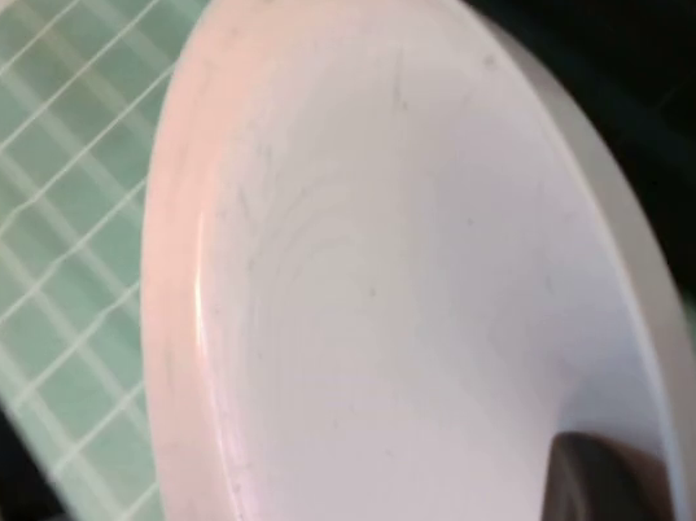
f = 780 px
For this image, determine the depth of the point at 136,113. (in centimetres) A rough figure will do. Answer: 49
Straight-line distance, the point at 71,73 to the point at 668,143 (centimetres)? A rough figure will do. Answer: 36
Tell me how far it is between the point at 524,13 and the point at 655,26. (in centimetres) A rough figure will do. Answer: 7
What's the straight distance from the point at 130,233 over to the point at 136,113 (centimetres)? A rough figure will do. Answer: 8
